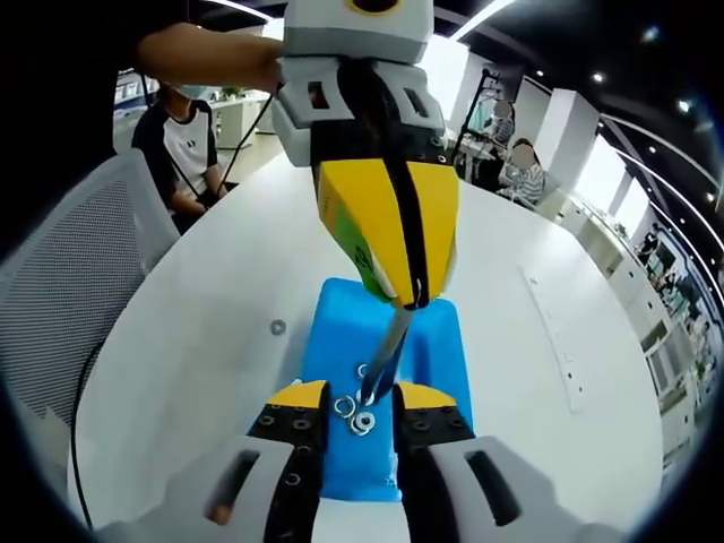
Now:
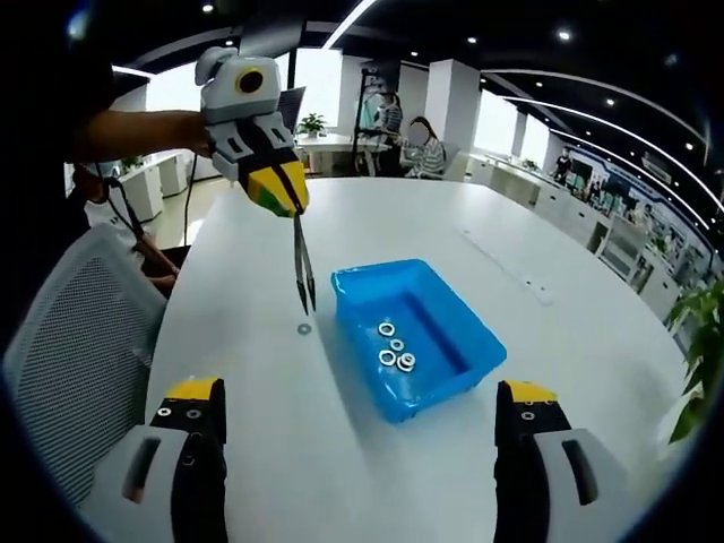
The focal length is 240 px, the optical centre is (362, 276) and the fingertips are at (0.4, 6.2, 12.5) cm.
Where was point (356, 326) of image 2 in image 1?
[323, 350]
